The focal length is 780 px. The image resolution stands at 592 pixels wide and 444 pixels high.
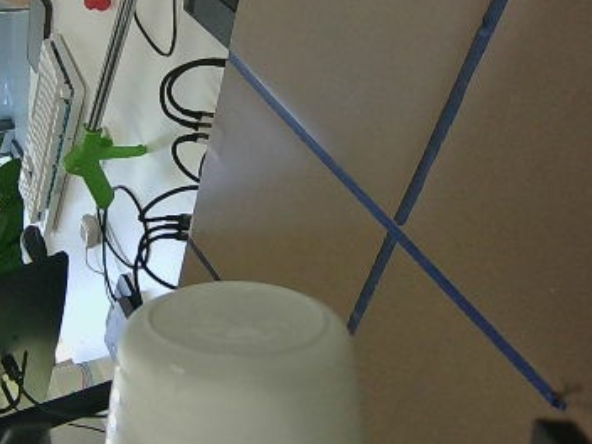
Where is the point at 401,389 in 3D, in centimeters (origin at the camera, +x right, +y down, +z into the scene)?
(7.9, 12.7, 62.1)

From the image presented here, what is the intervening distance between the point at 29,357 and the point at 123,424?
1007 millimetres

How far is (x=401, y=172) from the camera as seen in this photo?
0.555 metres

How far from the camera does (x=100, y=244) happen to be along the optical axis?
1.297m

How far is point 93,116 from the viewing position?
0.955m

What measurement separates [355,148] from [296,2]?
0.124 metres

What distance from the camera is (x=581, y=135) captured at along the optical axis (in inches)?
17.07

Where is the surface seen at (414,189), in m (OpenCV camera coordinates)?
(0.081, -0.023, 0.549)

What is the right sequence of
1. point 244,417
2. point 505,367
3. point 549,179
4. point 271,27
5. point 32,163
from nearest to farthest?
1. point 244,417
2. point 549,179
3. point 505,367
4. point 271,27
5. point 32,163

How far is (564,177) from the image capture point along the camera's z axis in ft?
1.476

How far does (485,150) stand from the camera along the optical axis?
49.0 cm

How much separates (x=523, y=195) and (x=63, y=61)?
90.5 centimetres

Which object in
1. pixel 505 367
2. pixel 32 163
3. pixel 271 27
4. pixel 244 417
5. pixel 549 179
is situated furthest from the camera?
pixel 32 163

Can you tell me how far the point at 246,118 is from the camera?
2.297ft

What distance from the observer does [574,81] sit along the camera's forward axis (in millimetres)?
428

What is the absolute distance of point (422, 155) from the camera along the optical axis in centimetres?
53.4

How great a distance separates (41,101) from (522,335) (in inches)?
39.36

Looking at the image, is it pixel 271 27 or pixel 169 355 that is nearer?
pixel 169 355

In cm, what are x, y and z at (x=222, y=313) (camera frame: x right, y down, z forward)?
(-1.8, 2.2, 19.4)

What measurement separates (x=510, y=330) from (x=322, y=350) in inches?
13.93

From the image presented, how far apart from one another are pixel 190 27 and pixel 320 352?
0.747 metres

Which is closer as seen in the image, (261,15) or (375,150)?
(375,150)

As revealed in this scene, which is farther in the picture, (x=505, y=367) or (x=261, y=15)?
(x=261, y=15)
